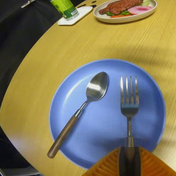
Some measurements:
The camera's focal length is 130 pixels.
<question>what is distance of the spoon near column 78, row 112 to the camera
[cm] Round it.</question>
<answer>22 cm</answer>
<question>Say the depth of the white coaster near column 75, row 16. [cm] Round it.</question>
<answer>44 cm</answer>
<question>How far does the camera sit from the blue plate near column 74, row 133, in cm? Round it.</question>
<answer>22 cm</answer>
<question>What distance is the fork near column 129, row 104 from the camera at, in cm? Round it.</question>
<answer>17 cm</answer>
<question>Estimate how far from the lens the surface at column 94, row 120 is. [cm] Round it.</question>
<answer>21 cm</answer>
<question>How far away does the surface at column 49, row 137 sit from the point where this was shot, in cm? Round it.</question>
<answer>26 cm</answer>
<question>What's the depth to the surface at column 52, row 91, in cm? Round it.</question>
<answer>30 cm</answer>
